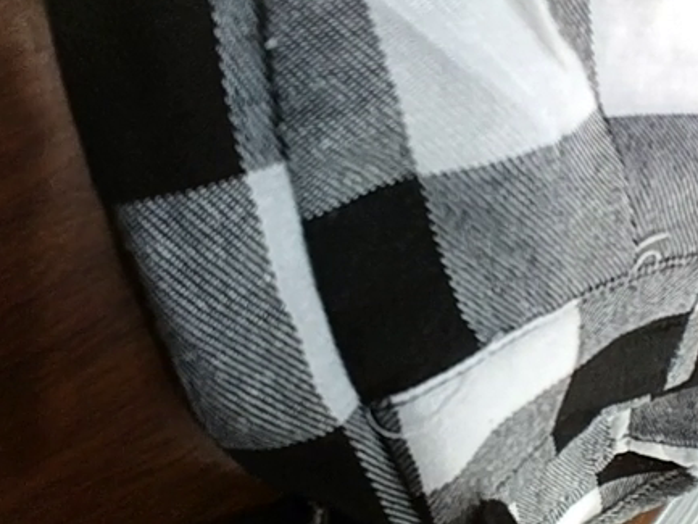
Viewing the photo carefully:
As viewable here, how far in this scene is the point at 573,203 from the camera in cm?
8.3

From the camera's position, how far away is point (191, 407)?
7.7 centimetres

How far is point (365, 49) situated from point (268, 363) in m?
0.04

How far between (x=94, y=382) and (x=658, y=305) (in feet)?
0.36

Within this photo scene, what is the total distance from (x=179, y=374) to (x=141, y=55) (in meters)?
0.04

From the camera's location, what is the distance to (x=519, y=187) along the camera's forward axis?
0.08m

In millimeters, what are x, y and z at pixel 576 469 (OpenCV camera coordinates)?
(59, 56, 128)

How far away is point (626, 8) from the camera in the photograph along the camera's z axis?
0.276ft

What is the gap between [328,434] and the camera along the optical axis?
7.5cm

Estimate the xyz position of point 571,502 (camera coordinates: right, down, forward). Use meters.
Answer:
(0.061, 0.068, 0.133)

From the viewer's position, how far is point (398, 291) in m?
0.07

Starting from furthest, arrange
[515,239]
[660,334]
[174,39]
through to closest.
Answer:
[660,334], [515,239], [174,39]

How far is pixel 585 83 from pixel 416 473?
7.0cm

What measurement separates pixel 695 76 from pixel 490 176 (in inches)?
2.23

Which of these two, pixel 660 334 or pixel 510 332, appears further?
pixel 660 334

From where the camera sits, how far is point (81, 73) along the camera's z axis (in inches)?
2.26

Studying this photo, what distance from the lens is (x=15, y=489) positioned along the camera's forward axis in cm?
6.5

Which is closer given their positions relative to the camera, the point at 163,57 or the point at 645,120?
the point at 163,57

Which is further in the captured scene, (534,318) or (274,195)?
(534,318)

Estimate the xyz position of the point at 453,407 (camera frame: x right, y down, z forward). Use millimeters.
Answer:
(16, 23, 83)

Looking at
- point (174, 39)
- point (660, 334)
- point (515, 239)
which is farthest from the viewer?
point (660, 334)

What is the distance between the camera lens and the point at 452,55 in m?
0.07

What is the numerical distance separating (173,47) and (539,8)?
52 mm
